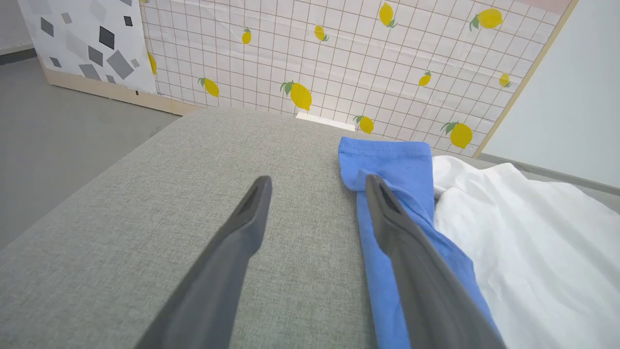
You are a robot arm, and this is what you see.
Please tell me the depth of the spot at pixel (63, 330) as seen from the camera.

Roughly 4.8 inches.

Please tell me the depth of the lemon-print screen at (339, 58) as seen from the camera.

Roughly 30.1 inches.

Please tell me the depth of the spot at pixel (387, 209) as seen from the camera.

Roughly 3.8 inches.

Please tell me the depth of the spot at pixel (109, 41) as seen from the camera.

Roughly 33.2 inches.

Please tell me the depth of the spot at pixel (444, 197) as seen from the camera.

Roughly 9.0 inches.

